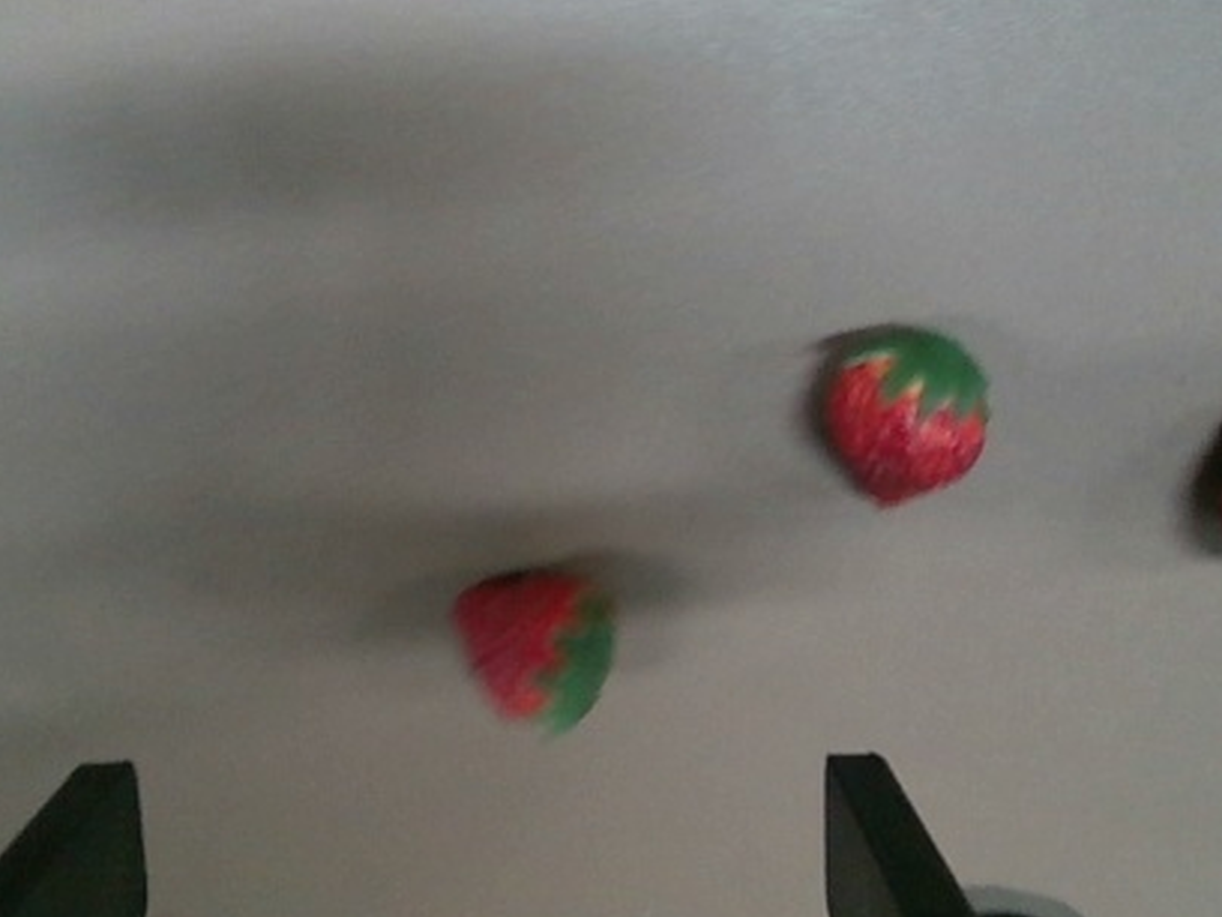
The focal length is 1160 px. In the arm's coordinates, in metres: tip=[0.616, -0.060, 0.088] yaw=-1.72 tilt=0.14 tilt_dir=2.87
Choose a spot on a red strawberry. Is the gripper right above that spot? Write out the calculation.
Red strawberry: pixel (903, 397)
Going straight down, the gripper lands at: (515, 512)
Error right in the image ≈ 0.077 m
Error up in the image ≈ 0.034 m
Image right, in the arm's axes = (cos(yaw), sin(yaw)) = (cos(-1.72), sin(-1.72)) = (-0.149, -0.989)
Image up, in the arm's axes = (-sin(yaw), cos(yaw)) = (0.989, -0.149)
Move = error right × image right + error up × image up = 0.077 × (-0.149, -0.989) + 0.034 × (0.989, -0.149) = (0.022, -0.081) m
Goal = tip + move = (0.616, -0.060) + (0.022, -0.081) = (0.638, -0.141) m
Distance to move = √(0.022² + (-0.081)²) = 0.084 m
Lined up (within 0.02 m)? 0.084 ≥ 0.02, so no
